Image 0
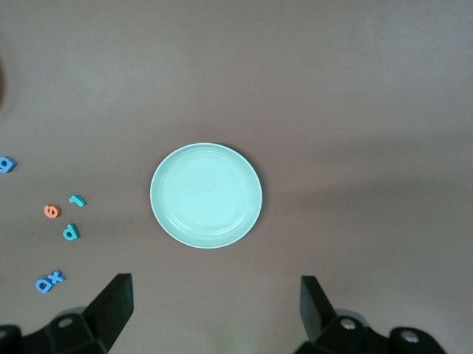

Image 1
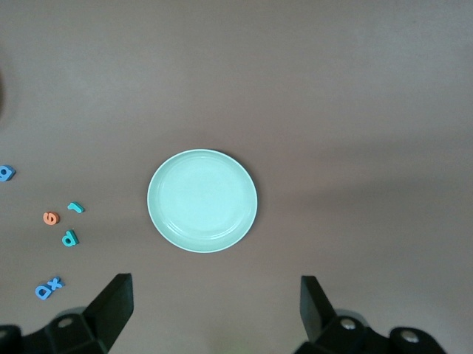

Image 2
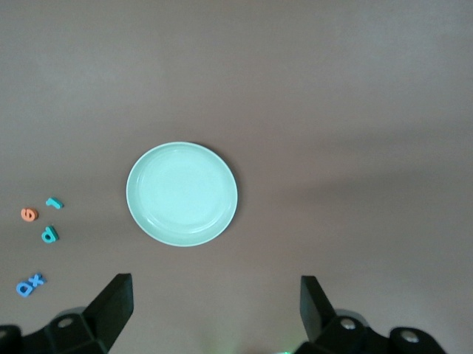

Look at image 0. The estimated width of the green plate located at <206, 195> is 20.1 cm.
